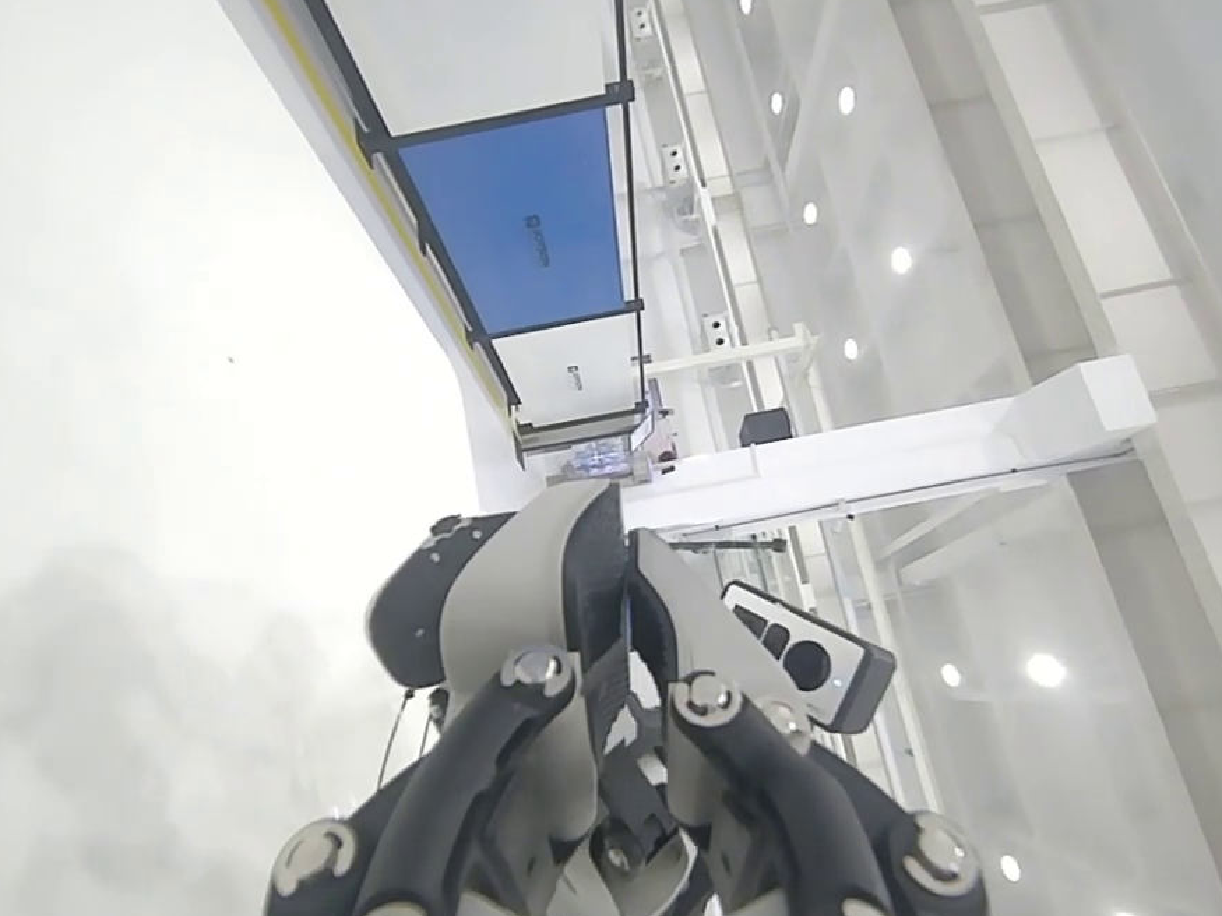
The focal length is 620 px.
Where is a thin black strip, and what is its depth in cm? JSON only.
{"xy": [617, 91], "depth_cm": 177.9}
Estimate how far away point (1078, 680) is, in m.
3.353
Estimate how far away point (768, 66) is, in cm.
498.6
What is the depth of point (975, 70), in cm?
353.6
